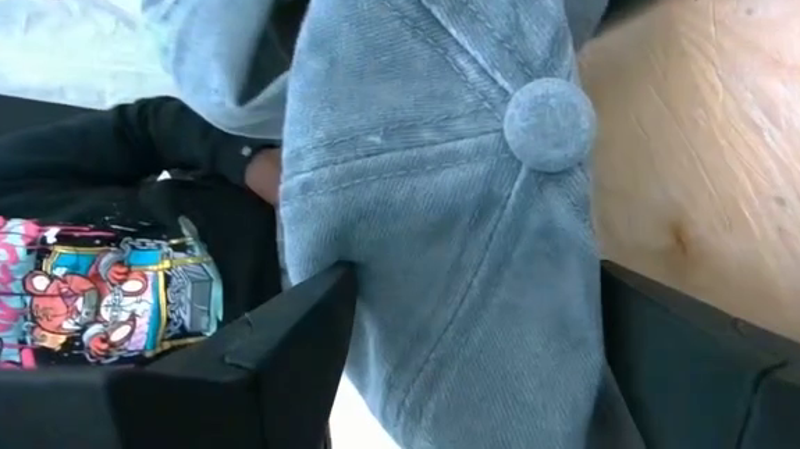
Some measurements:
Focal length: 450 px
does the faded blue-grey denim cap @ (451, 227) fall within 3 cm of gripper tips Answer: Yep
